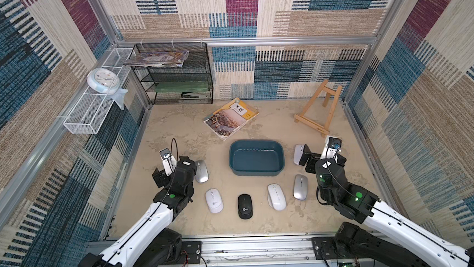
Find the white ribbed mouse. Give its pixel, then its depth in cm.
(213, 196), 85.7 cm
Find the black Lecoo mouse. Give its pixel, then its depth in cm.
(245, 209), 81.7 cm
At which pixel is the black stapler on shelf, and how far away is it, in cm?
(184, 94), 111.5 cm
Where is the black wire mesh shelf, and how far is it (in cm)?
(190, 83), 113.8 cm
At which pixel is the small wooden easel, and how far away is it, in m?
(306, 121), 1.065 m
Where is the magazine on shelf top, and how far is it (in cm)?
(173, 58), 89.2 cm
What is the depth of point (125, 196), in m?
0.91
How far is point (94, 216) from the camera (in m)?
0.81
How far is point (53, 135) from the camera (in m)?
0.60
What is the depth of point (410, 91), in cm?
80.0
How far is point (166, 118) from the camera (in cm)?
115.4
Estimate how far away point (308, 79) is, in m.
1.16
